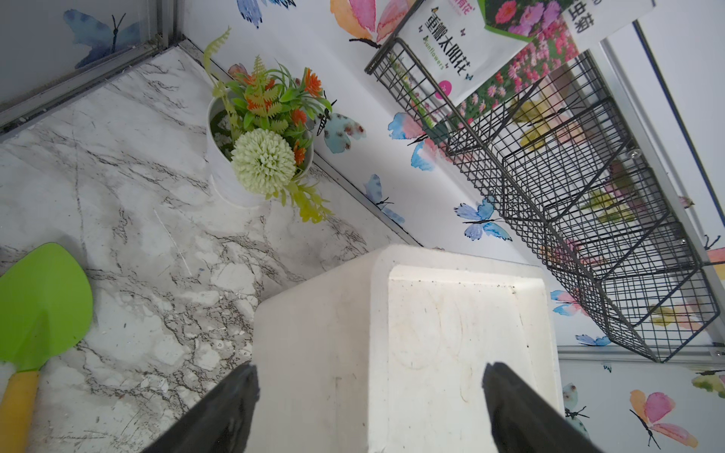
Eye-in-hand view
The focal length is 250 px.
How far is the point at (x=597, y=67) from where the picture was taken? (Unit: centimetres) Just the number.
27.7

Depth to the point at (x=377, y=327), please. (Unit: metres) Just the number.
0.154

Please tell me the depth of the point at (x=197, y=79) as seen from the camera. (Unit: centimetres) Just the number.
41.6

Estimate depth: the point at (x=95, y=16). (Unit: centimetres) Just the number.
34.0

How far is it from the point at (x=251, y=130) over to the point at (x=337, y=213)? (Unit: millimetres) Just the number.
240

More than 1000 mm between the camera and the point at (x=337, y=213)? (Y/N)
N.

